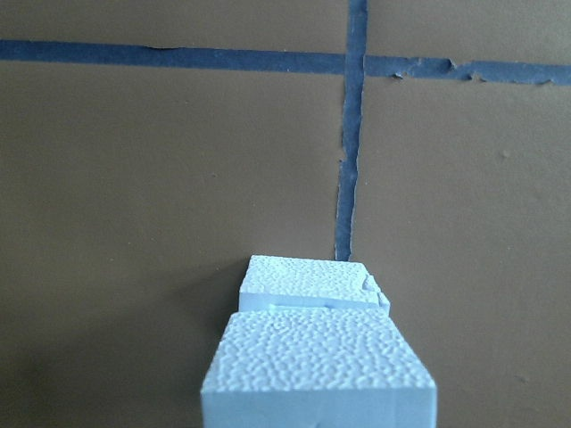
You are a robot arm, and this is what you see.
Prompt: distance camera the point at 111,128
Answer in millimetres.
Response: approx. 209 millimetres

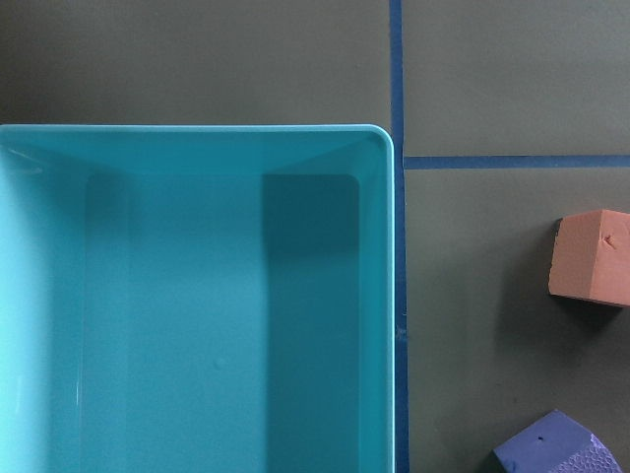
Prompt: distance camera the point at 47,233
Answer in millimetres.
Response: approx. 331 millimetres

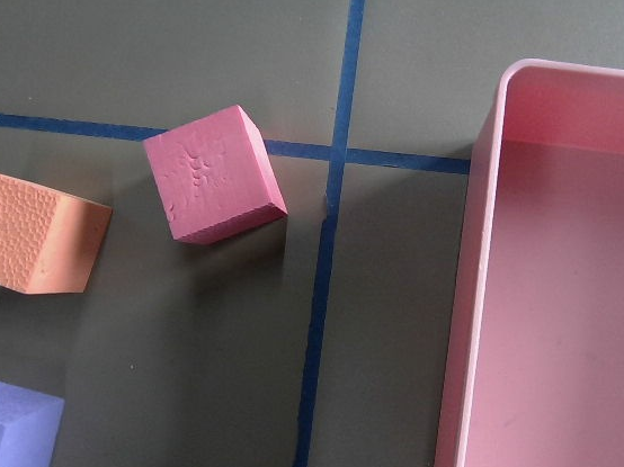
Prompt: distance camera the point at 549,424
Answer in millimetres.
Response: approx. 322 millimetres

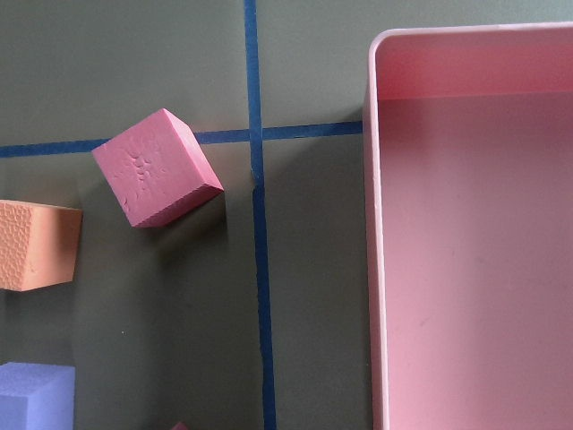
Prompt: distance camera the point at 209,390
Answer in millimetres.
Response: approx. 340 millimetres

